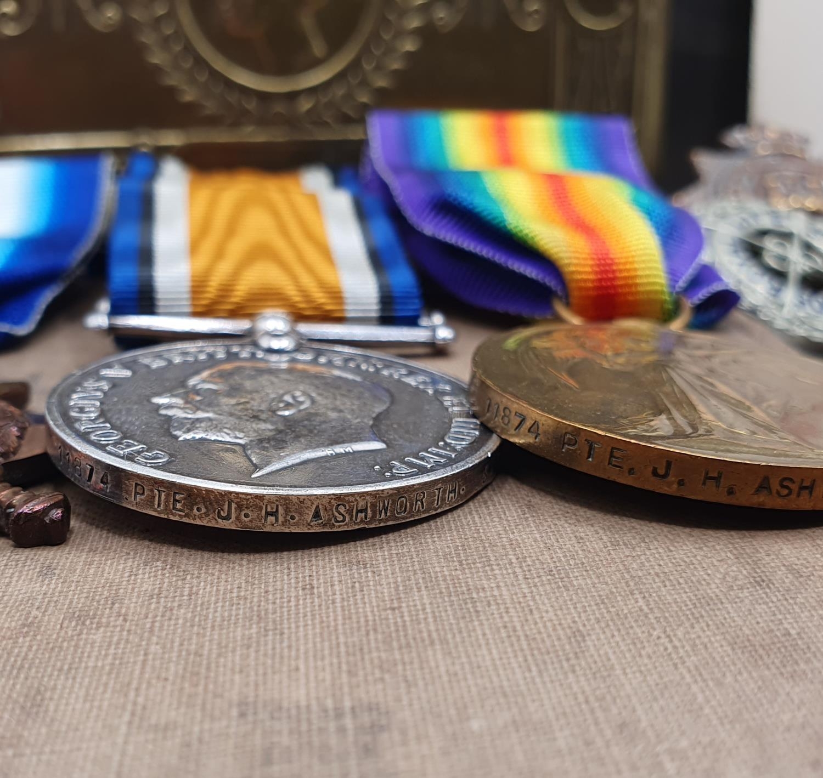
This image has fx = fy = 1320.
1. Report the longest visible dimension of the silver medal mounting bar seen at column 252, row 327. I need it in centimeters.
Roughly 3.6 cm.
